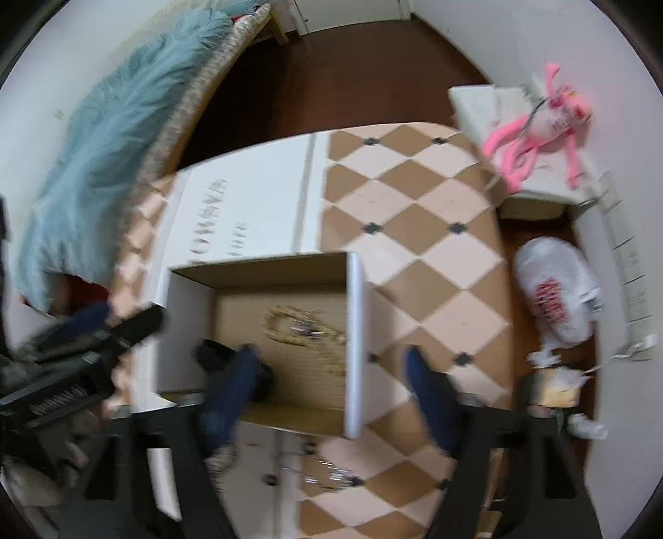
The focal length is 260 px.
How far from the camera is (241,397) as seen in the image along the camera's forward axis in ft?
0.299

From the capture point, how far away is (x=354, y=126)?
34.65 inches

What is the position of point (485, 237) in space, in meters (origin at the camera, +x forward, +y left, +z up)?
(0.208, -0.149, 0.042)

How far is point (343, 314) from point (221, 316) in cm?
13.2

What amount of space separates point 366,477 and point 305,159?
13.84 inches

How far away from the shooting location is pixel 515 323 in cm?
54.2

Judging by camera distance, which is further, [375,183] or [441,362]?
[375,183]

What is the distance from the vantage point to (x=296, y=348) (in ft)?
0.746

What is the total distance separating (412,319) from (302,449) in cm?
15.7

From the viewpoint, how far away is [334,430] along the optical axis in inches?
5.67

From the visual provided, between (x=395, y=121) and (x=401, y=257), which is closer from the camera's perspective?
(x=401, y=257)

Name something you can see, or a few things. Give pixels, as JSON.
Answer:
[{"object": "white plastic bag", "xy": [553, 299]}, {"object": "bracelet", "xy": [298, 328]}]

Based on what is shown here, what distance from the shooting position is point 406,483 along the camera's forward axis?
0.168 metres

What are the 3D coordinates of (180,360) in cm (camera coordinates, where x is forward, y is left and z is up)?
(21.2, 14.6, -7.7)

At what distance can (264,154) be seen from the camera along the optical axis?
313mm

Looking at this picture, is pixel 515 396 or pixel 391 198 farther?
pixel 515 396

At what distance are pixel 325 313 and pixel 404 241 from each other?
0.098 meters

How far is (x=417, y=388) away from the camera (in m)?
0.096
